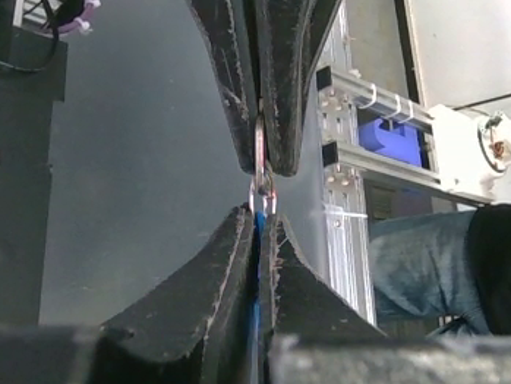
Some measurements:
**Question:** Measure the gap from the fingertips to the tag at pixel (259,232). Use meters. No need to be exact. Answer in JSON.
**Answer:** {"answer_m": 0.02}

